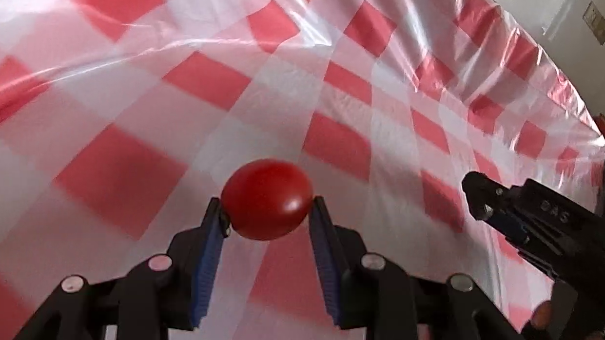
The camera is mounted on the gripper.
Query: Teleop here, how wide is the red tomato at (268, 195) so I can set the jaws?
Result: 3.5cm
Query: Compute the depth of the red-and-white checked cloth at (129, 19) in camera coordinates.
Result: 19.2cm
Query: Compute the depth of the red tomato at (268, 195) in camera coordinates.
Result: 11.3cm
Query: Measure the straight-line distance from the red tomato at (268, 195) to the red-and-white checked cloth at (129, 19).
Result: 16.7cm
